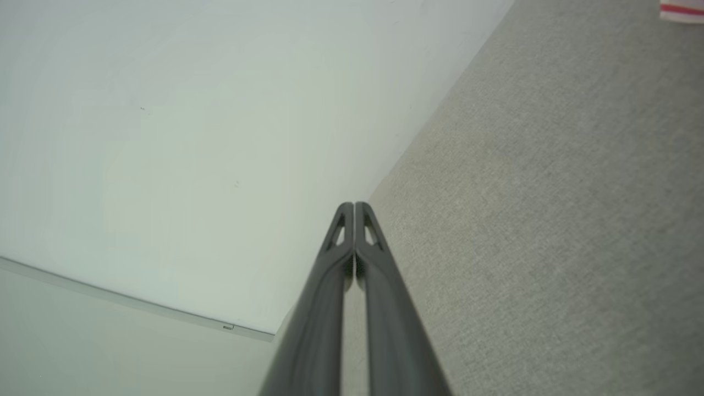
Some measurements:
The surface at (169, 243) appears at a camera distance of 79.3 centimeters.
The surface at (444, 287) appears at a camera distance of 22.3 centimeters.
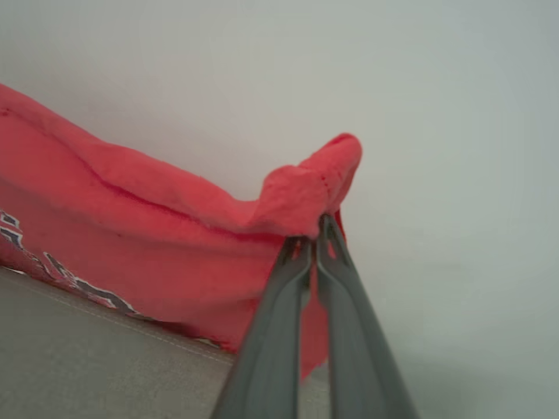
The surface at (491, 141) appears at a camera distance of 22.5 centimeters.
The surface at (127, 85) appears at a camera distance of 29.2 centimeters.
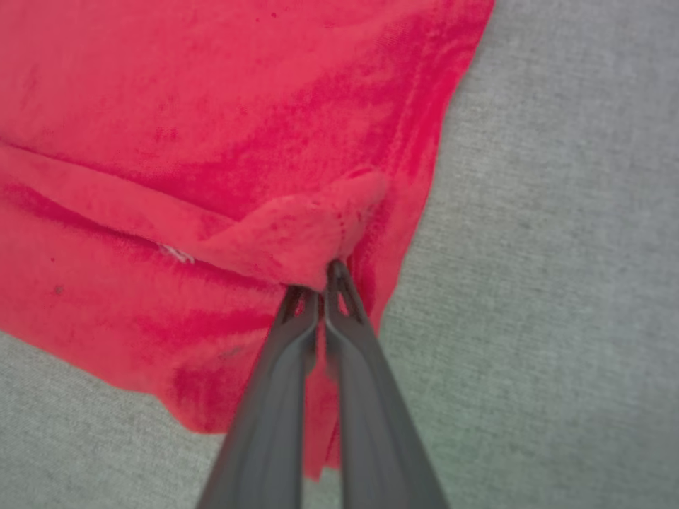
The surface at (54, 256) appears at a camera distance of 12.2 centimeters.
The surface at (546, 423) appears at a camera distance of 11.3 centimeters.
